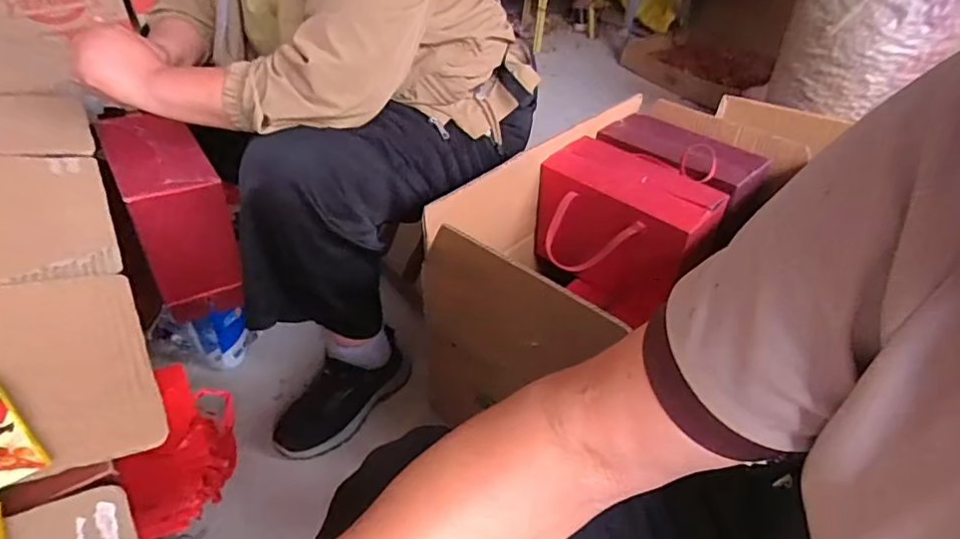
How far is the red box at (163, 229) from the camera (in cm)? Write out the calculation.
Opposite edges: (139, 113), (219, 310)
True size ≈ 33.8 cm
Size in pixels = √((219 − 139)² + (310 − 113)²) = 213 px
Focal length ≈ 570 px
Depth = focal length × true size ÷ size in pixels = 570 × 33.8 ÷ 213 = 90.5 cm
